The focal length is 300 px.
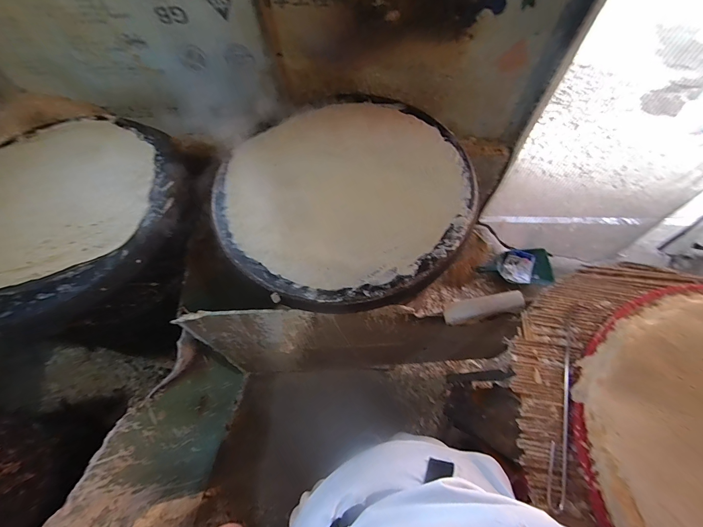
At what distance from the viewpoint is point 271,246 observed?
0.657 meters

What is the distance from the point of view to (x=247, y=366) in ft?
3.516

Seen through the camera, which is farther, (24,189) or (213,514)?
(213,514)

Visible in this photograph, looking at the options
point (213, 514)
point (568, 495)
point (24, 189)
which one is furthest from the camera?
point (213, 514)

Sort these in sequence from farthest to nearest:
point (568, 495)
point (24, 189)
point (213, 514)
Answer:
point (213, 514), point (24, 189), point (568, 495)

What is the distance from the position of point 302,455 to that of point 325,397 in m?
0.219

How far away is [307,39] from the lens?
823mm

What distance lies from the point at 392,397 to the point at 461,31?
1205 mm

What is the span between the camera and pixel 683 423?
0.499 metres

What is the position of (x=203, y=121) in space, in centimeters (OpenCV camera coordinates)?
(-51.4, -49.3, 104.9)

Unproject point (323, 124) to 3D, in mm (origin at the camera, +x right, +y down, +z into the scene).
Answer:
(-70, -346, 751)

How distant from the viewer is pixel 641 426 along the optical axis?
501mm

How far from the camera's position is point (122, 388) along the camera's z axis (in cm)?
109.3

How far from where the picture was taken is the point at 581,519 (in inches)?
19.05

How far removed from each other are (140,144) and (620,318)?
1.196 meters

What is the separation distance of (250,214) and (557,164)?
1.003m

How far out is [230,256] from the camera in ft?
2.160

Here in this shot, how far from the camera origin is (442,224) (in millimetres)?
673

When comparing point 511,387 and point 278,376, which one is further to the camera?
point 278,376

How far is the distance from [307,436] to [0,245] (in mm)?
1072

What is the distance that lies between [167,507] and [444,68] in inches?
57.71

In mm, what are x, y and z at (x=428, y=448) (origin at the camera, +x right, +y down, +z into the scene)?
(110, 265, 432)

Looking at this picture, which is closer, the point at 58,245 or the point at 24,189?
the point at 58,245
